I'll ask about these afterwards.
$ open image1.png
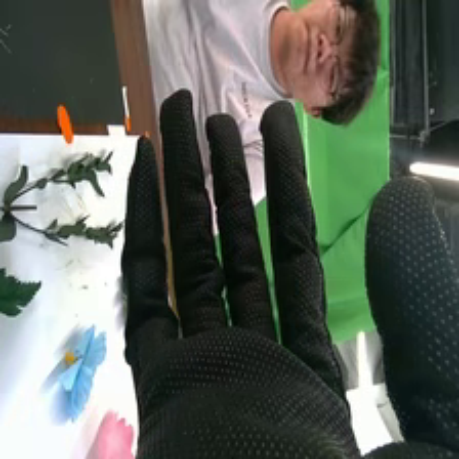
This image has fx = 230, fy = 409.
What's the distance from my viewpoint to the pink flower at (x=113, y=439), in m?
0.23 metres
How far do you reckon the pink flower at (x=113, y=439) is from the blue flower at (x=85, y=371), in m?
0.06 metres
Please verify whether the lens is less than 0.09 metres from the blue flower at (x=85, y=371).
no
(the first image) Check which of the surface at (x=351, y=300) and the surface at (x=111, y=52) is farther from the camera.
the surface at (x=351, y=300)
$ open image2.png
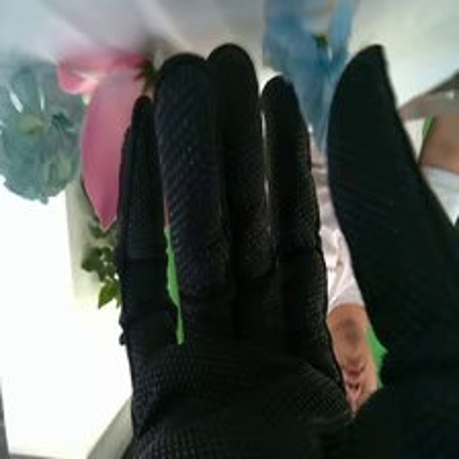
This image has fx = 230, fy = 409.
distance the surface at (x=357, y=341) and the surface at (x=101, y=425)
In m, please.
2.69 metres
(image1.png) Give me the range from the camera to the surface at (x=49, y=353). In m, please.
0.18 metres
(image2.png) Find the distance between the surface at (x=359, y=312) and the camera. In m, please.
0.79 metres
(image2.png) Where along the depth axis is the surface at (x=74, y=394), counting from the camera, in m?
2.46 metres
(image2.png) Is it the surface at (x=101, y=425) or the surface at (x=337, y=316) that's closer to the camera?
the surface at (x=337, y=316)
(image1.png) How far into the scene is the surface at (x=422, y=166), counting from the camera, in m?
2.34 metres
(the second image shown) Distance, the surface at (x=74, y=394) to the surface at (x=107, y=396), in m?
0.34 metres
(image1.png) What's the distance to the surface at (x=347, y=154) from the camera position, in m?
1.36 metres
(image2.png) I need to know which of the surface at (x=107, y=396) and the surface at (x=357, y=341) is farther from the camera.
the surface at (x=107, y=396)
